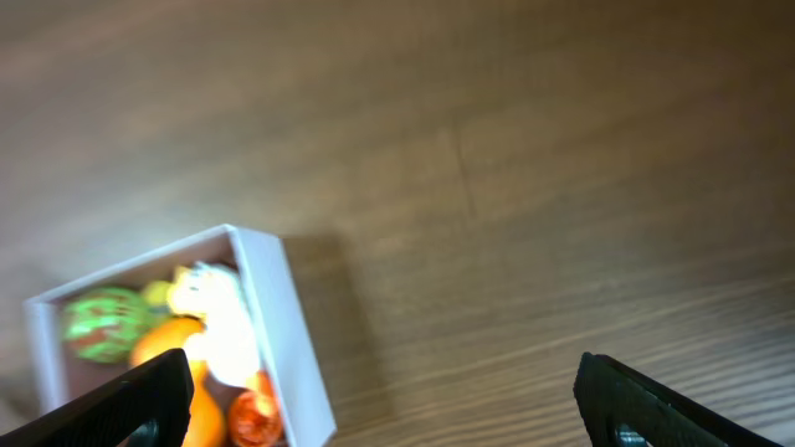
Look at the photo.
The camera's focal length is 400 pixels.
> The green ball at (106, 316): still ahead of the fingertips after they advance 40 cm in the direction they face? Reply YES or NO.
NO
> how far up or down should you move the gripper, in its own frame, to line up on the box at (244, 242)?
down by 8.0 cm
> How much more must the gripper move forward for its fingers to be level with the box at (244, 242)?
21.8 cm
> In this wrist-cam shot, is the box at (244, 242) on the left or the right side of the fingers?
left
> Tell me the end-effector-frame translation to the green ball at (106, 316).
left by 24.1 cm, down by 13.8 cm, forward by 19.7 cm
